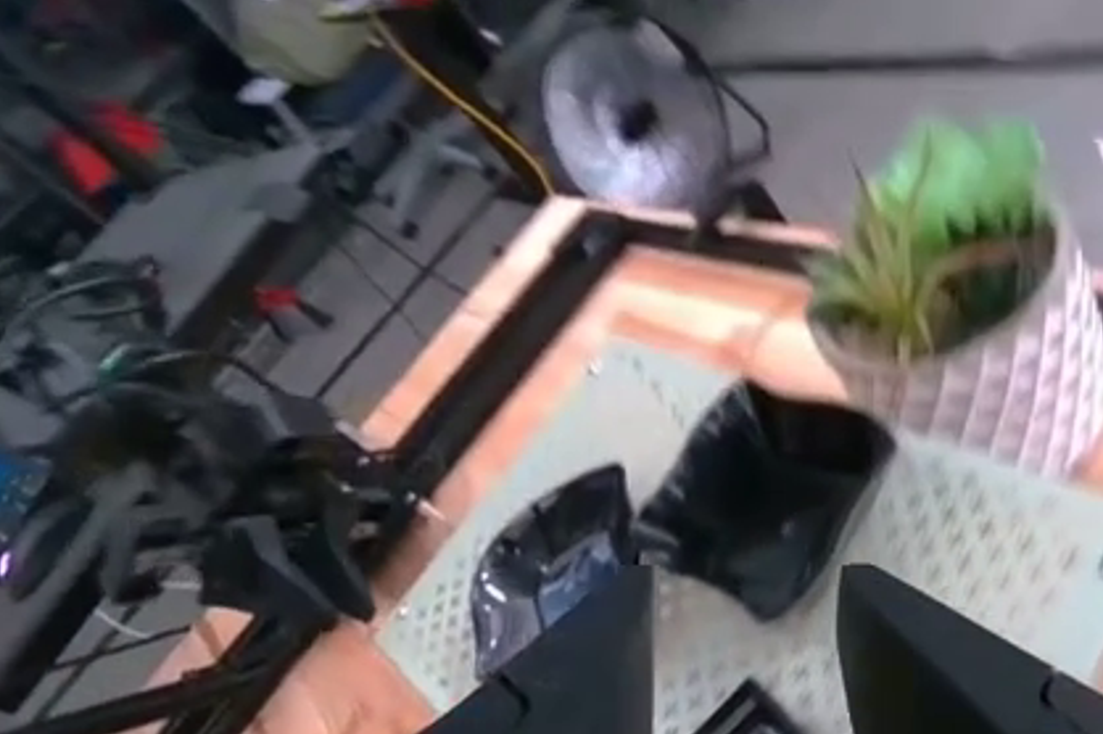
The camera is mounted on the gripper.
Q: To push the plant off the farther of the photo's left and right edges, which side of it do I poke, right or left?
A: right
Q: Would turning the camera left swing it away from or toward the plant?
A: away from
